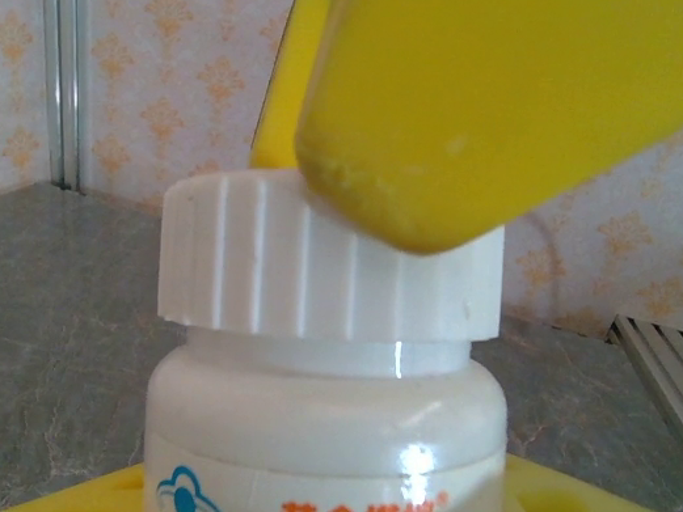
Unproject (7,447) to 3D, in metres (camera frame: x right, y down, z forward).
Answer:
(-0.188, 0.108, 0.273)

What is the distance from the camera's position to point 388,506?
52mm

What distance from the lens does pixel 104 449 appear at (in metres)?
0.287

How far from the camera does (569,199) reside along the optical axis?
0.596 metres

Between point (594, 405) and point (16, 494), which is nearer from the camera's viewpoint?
point (16, 494)

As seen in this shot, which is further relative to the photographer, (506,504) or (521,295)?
(521,295)

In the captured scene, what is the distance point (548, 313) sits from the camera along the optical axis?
0.649m

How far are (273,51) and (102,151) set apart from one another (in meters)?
0.272

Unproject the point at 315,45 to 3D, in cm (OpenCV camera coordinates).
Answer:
(-0.5, -4.1, 10.3)

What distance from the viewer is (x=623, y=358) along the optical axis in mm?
537

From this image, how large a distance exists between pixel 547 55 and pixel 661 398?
555 millimetres

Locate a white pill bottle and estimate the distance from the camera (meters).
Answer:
(324, 449), 0.051 meters

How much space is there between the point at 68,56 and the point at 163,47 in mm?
120

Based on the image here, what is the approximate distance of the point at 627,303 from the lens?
62.8 cm

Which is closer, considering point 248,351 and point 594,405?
point 248,351

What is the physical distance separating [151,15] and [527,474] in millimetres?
660

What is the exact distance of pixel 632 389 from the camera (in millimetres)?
483

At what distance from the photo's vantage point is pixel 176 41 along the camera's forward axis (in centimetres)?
60.7
